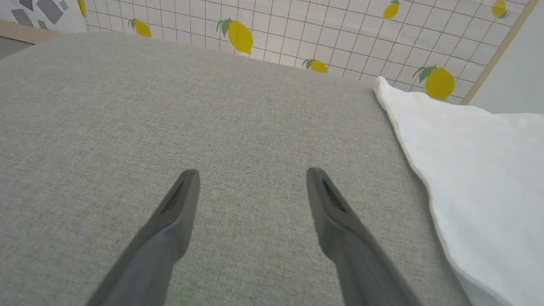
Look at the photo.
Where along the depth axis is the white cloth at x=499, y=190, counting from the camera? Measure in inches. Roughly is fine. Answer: about 9 in
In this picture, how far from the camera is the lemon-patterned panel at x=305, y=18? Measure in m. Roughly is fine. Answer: about 0.78 m
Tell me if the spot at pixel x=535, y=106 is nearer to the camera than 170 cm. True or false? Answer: true
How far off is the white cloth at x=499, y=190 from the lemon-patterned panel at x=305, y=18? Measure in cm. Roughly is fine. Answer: about 69 cm
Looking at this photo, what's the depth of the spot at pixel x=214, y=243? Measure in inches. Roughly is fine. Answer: about 6 in
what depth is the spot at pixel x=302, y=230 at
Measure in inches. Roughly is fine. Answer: about 6 in
